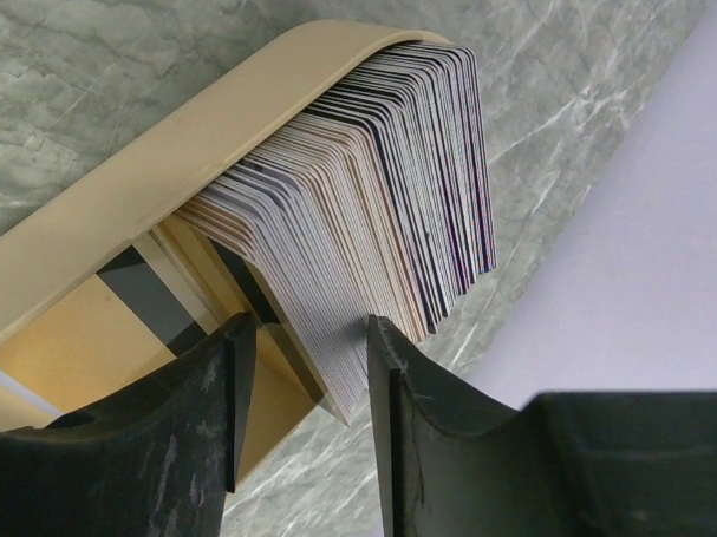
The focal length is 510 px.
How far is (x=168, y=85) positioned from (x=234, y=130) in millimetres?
36

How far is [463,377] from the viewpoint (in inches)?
14.60

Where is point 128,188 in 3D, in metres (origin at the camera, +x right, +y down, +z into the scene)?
(-0.054, -0.019, 0.117)

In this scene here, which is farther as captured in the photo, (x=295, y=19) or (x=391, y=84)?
(x=295, y=19)

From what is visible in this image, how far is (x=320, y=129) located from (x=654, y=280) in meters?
0.352

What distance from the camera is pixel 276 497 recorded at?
0.900ft

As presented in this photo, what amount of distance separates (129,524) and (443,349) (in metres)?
0.282

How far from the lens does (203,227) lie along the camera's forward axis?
0.115 metres

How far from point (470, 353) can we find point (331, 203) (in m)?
0.262

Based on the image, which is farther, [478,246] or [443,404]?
[478,246]

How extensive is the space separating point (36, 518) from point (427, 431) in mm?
42

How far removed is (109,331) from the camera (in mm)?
150

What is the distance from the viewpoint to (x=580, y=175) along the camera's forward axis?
35.0 cm

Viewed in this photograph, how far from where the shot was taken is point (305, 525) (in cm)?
31.1

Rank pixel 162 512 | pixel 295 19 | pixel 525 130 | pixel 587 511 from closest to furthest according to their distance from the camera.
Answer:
pixel 587 511, pixel 162 512, pixel 295 19, pixel 525 130

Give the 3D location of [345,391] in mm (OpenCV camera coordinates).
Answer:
(-4, 36, 152)

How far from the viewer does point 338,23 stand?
14.4 centimetres

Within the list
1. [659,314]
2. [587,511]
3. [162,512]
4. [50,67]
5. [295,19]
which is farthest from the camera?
[659,314]

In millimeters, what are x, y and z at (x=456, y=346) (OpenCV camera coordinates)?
(63, 51, 339)

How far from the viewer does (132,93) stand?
0.133m

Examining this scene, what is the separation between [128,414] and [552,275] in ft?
1.227

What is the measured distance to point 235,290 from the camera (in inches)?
5.88
